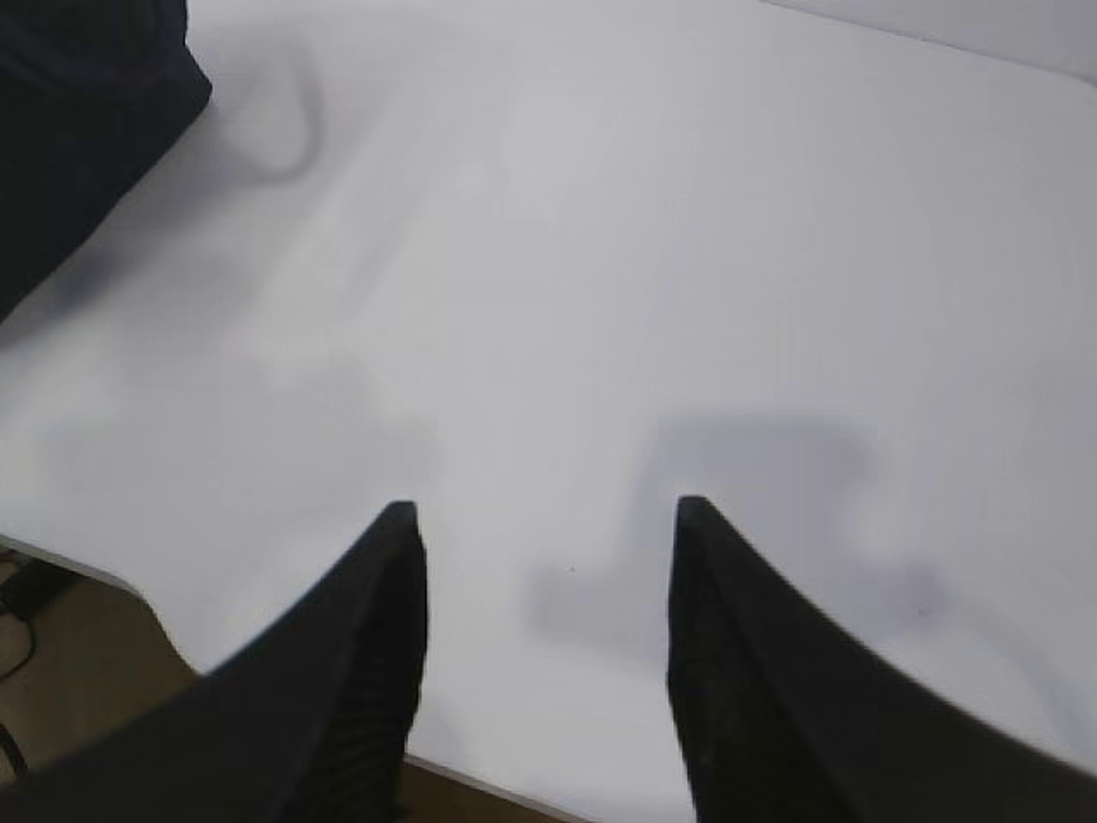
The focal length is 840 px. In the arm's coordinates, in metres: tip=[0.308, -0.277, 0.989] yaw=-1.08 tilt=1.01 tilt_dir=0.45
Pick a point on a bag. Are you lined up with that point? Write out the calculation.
Bag: at (105, 86)
Going straight down, the gripper lands at: (490, 788)
Gap right in the image ≈ -0.164 m
Gap up in the image ≈ 0.244 m
Image right, in the arm's axes = (cos(yaw), sin(yaw)) = (cos(-1.08), sin(-1.08)) = (0.471, -0.882)
Image up, in the arm's axes = (-sin(yaw), cos(yaw)) = (0.882, 0.471)
Move = gap right × image right + gap up × image up = -0.164 × (0.471, -0.882) + 0.244 × (0.882, 0.471) = (0.138, 0.260) m
Goal = tip + move = (0.308, -0.277) + (0.138, 0.260) = (0.446, -0.017) m
Length of the move = √(0.138² + 0.260²) = 0.294 m
Lined up (within 0.02 m)? 0.294 ≥ 0.02, so no
